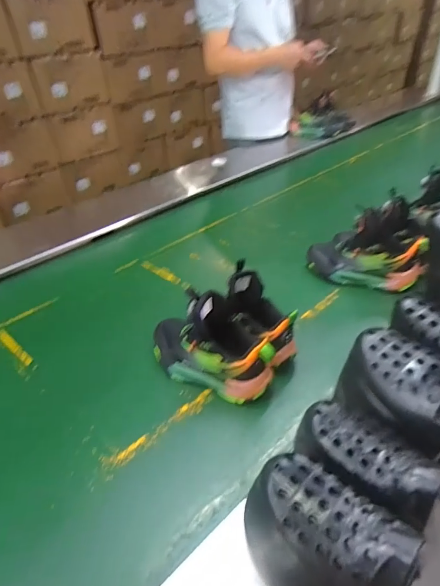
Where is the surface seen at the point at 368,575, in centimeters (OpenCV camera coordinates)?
(11.7, 22.2, 29.3)

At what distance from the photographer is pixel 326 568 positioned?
0.310m

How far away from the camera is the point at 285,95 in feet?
5.723

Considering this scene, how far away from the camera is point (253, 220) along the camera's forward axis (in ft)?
3.732

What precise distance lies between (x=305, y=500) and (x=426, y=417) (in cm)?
17.3

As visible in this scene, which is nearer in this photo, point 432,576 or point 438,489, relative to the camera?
point 438,489

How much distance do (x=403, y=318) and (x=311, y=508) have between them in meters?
0.291

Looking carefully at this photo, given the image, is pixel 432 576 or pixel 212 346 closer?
pixel 432 576

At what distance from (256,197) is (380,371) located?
1105mm

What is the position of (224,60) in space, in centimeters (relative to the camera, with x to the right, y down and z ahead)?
(1.7, -88.8, 150.9)

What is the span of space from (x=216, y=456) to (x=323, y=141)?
4.892ft

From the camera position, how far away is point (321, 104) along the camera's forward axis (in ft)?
5.764

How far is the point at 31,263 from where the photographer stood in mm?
1098

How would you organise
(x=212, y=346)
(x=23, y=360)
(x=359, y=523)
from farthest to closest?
(x=23, y=360) > (x=212, y=346) > (x=359, y=523)

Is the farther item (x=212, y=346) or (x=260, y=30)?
(x=260, y=30)

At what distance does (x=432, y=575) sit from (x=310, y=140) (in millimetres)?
1736

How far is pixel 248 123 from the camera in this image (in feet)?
5.640

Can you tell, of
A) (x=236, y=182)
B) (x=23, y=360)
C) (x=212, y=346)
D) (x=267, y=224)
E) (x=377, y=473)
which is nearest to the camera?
(x=377, y=473)

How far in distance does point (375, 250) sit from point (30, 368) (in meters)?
0.722

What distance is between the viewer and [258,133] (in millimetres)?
1757

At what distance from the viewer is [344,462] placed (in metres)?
0.372

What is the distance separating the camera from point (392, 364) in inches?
17.76

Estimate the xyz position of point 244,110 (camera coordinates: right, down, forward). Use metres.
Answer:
(0.106, -0.791, 1.703)
